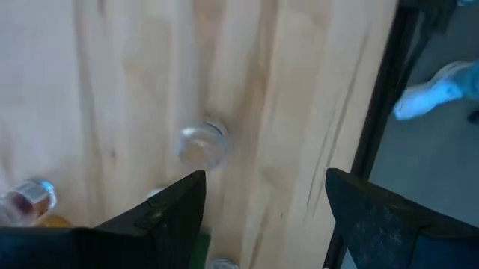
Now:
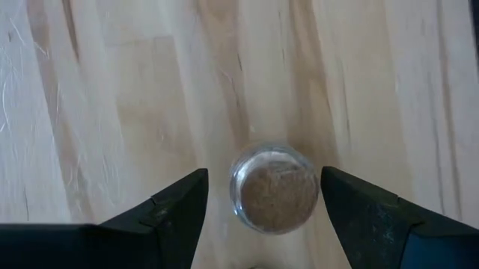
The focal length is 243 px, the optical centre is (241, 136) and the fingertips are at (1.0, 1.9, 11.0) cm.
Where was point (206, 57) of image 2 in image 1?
[192, 44]
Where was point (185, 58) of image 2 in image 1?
[177, 40]
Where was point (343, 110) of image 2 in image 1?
[272, 107]
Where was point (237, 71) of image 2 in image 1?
[211, 59]
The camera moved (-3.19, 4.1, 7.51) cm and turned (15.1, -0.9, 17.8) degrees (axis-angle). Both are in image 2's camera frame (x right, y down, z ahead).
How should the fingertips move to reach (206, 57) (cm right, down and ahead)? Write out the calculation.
Same point in image 1: (192, 44)
Lens distortion: small
Corrected for the turn = (192, 44) rotated by (-15.1, 0.9, -17.8) degrees = (184, 129)
Parallax in y = 129 - 57 = 72 px
Pixels from centre = 129 - 136 = -7 px
Depth = (focal length · move down - pixels from centre · move ahead) / parallax = (243 · 4.1 - (-7) · 7.51) / 72 = (996.3 - (-52.57)) / 72 = 1048.87 / 72 = 14.6 cm
Right of the camera = (x - centre x) · depth / focal length = (206 - 241) · 14.6 / 243 = -2.1 cm
Down from the camera = (y - centre y) · depth / focal length = (57 - 136) · 14.6 / 243 = -4.7 cm
Offset = (right, down, depth) - fingertips = (-2.1, -4.7, 14.6) - (1.0, 1.9, 11.0) = (-3.1, -6.6, 3.6) cm
Would the fingertips close on that exact spot? no
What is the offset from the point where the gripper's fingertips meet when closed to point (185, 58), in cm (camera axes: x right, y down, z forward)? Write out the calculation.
Same point in image 1: (177, 40)
Lens distortion: small
Corrected for the turn = (177, 40) rotated by (-15.1, 0.9, -17.8) degrees = (169, 129)
Parallax in y = 129 - 58 = 71 px
Pixels from centre = 129 - 136 = -7 px
Depth = (focal length · move down - pixels from centre · move ahead) / parallax = (243 · 4.1 - (-7) · 7.51) / 71 = (996.3 - (-52.57)) / 71 = 1048.87 / 71 = 14.8 cm
Right of the camera = (x - centre x) · depth / focal length = (185 - 241) · 14.8 / 243 = -3.4 cm
Down from the camera = (y - centre y) · depth / focal length = (58 - 136) · 14.8 / 243 = -4.8 cm
Offset = (right, down, depth) - fingertips = (-3.4, -4.8, 14.8) - (1.0, 1.9, 11.0) = (-4.4, -6.7, 3.8) cm
Would the fingertips close on that exact spot? no
